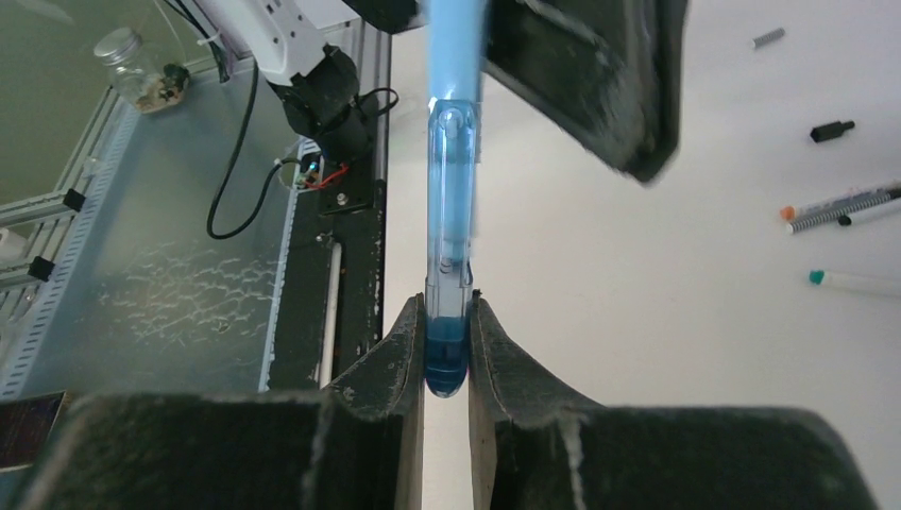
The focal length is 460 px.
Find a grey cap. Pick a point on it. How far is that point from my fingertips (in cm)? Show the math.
Where the fingertips would meet: at (449, 307), depth ≈ 14.9 cm
Grey cap: at (117, 47), depth ≈ 70.4 cm
Forward = object depth − fingertip depth = 70.4 − 14.9 = 55.5 cm
Right of the fingertips ≈ -52.2 cm
Down from the fingertips ≈ -34.0 cm
Distance = √(forward² + right² + down²) = √(55.5² + (-52.2)² + (-34.0)²) = 83.4 cm
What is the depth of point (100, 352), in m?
0.545
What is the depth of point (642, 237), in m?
0.444
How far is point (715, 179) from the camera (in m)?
0.454
